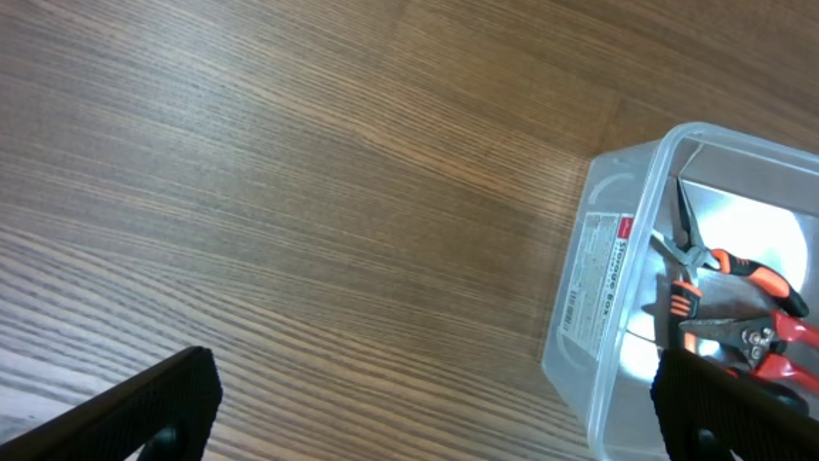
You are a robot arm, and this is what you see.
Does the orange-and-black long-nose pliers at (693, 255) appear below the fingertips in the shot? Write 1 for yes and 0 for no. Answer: 0.
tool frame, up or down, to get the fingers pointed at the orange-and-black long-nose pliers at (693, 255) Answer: Shift down.
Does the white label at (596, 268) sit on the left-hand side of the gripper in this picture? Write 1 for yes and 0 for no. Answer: 0
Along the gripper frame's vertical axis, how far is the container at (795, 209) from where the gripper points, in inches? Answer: Move the gripper 3.4 inches down.
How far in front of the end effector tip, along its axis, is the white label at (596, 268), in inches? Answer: 6.2 inches forward.
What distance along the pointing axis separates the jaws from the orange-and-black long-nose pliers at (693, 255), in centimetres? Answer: I'd say 21.0 centimetres.
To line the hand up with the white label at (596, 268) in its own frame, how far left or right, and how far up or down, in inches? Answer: Shift 3.6 inches right and 3.1 inches down.
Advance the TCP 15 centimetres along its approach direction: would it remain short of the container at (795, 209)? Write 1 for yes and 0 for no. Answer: 1
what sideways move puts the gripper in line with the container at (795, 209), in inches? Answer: Around 10.9 inches right.
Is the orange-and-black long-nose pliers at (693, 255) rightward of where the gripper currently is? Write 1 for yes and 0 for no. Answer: 1
